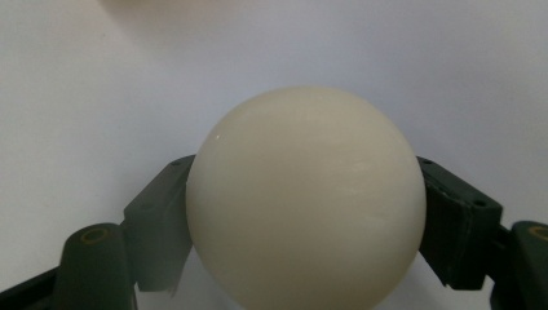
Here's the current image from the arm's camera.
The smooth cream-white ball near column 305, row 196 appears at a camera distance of 6.1 centimeters.
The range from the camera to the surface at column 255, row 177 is 6.2 centimeters.
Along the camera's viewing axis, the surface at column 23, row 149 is 13.8 centimeters out.
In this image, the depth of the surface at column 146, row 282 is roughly 6.8 centimeters.
